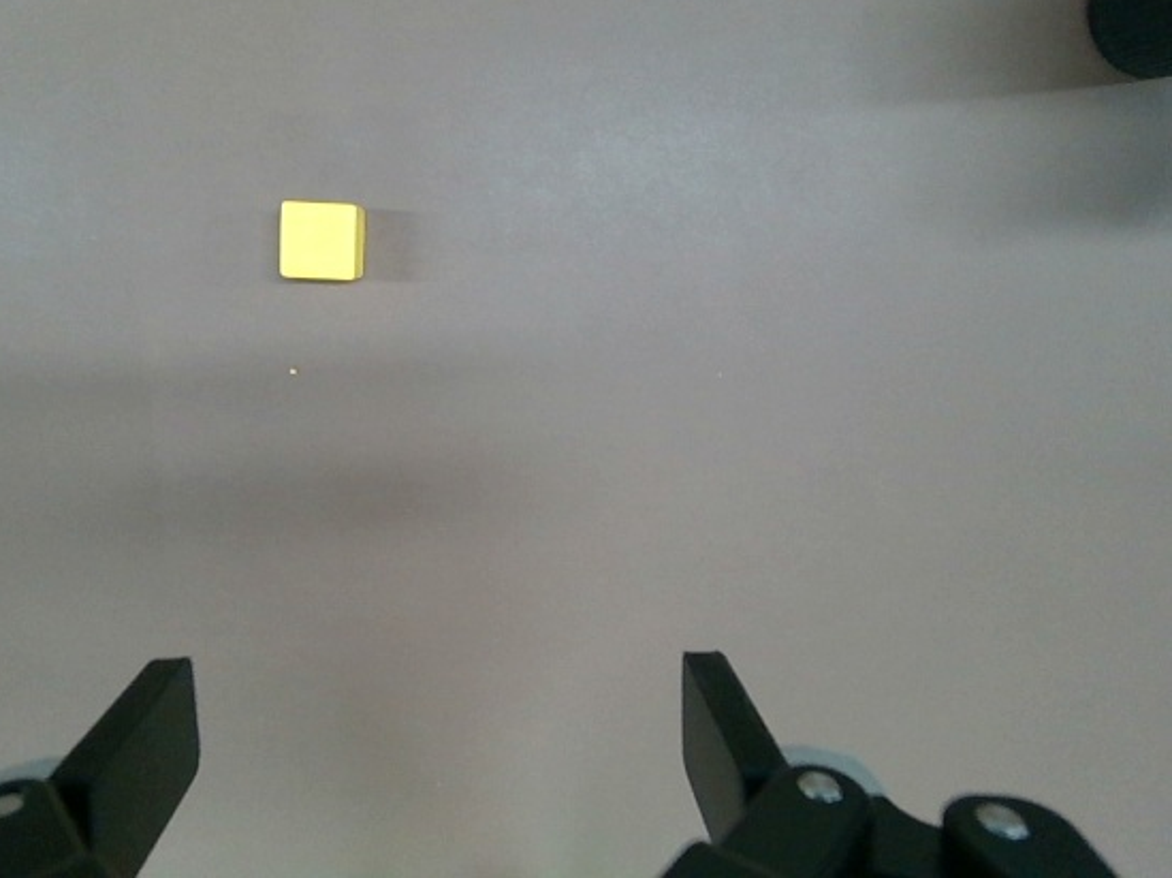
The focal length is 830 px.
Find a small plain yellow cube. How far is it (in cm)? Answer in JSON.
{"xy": [321, 231], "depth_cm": 54.2}
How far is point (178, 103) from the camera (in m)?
0.576
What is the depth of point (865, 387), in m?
0.596
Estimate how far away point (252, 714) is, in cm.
64.4
